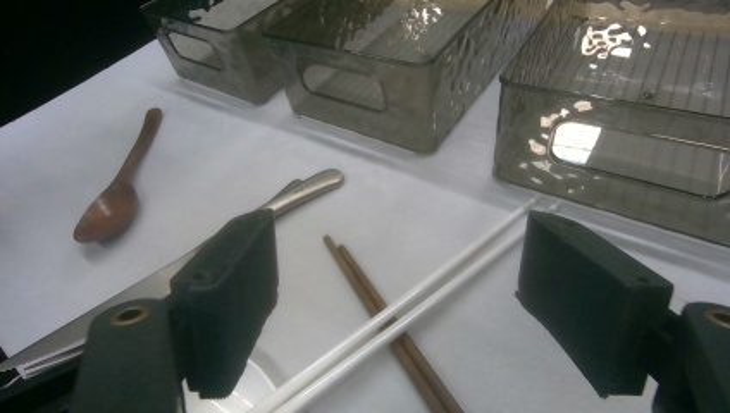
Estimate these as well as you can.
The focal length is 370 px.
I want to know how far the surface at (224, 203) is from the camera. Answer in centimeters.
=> 28.7 centimeters
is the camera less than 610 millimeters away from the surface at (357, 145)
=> yes
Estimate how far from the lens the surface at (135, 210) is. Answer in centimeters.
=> 29.9 centimeters
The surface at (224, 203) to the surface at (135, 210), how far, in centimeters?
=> 7.8 centimeters
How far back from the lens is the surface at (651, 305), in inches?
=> 2.5 inches
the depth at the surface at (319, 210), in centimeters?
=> 26.6 centimeters
